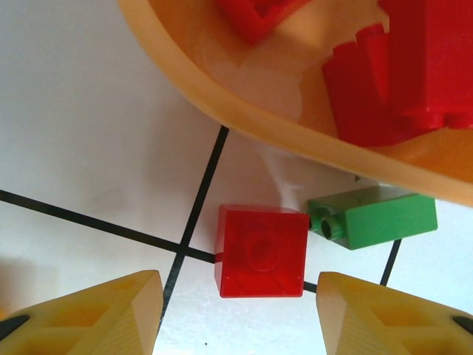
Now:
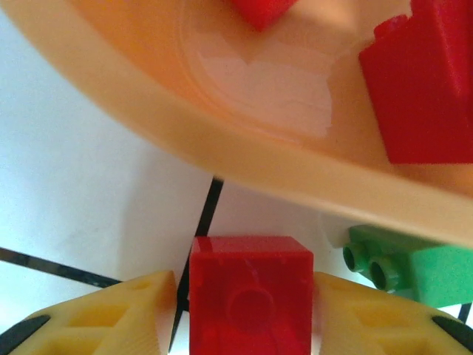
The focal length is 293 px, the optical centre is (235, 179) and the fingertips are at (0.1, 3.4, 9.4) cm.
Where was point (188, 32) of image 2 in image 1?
[196, 39]
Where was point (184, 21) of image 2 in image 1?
[193, 29]
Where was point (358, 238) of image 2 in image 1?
[314, 207]
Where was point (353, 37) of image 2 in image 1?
[319, 53]
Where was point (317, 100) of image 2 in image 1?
[291, 96]
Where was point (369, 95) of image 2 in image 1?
[328, 95]
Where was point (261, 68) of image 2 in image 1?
[250, 71]
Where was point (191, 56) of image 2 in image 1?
[197, 58]
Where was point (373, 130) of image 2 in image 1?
[330, 118]
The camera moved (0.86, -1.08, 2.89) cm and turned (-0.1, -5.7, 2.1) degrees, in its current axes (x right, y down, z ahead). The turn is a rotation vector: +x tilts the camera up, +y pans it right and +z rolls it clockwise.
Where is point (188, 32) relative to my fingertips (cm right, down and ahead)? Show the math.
Match in image 1: (196, 39)
Lens distortion: small
With the camera's turn undone = (196, 39) rotated by (0.1, 5.7, -2.1) degrees = (220, 41)
Parallax in x = 220 - 188 = 32 px
Pixels from centre = 220 - 235 = -15 px
Depth = (focal length * move right - pixels from centre * move ahead) / parallax = (293 * 0.86 - (-15) * 2.89) / 32 = (251.98 - (-43.35)) / 32 = 295.33 / 32 = 9.2 cm
Right of the camera = (x - centre x) * depth / focal length = (188 - 235) * 9.2 / 293 = -1.5 cm
Down from the camera = (y - centre y) * depth / focal length = (32 - 179) * 9.2 / 293 = -4.6 cm
From the fingertips = (right, down, depth) - fingertips = (-1.5, -4.6, 9.2) - (0.1, 3.4, 9.4) = (-1.6, -8.0, -0.2) cm
Between the fingers? no
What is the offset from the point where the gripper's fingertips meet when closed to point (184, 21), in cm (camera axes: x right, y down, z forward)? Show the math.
Match in image 1: (193, 29)
Lens distortion: small
With the camera's turn undone = (193, 29) rotated by (0.1, 5.7, -2.1) degrees = (217, 31)
Parallax in x = 217 - 184 = 33 px
Pixels from centre = 217 - 235 = -18 px
Depth = (focal length * move right - pixels from centre * move ahead) / parallax = (293 * 0.86 - (-18) * 2.89) / 33 = (251.98 - (-52.02)) / 33 = 304 / 33 = 9.2 cm
Right of the camera = (x - centre x) * depth / focal length = (184 - 235) * 9.2 / 293 = -1.6 cm
Down from the camera = (y - centre y) * depth / focal length = (21 - 179) * 9.2 / 293 = -5.0 cm
From the fingertips = (right, down, depth) - fingertips = (-1.6, -5.0, 9.2) - (0.1, 3.4, 9.4) = (-1.7, -8.4, -0.2) cm
Between the fingers? no
